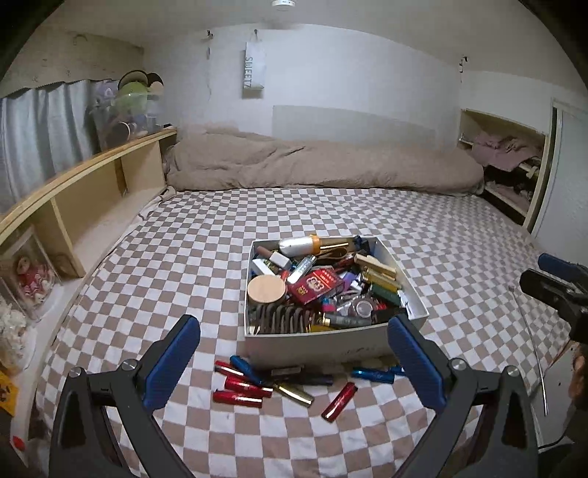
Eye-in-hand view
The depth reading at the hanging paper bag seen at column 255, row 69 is 88 cm.
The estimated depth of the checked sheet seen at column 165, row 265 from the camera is 56 cm.
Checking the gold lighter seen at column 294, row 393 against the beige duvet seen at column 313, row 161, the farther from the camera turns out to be the beige duvet.
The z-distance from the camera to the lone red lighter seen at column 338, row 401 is 30 cm.
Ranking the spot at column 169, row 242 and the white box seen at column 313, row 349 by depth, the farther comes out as the spot at column 169, row 242.
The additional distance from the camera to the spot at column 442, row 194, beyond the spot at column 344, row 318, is 75 cm.
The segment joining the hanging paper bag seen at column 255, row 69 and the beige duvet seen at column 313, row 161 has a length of 61 cm.
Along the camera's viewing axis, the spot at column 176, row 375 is 8 cm out.
